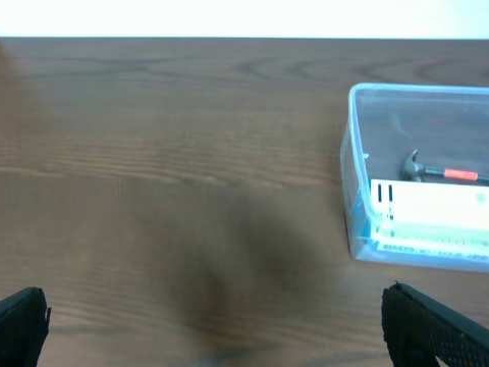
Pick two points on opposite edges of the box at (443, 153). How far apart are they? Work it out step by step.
Actual span ≈ 19.4 cm
Opposite edges: (439, 268), (446, 86)
Span in pixels = √((446 - 439)² + (268 - 86)²) = 182 px
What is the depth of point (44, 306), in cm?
9.4
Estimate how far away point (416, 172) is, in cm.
38.8
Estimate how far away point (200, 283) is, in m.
0.341
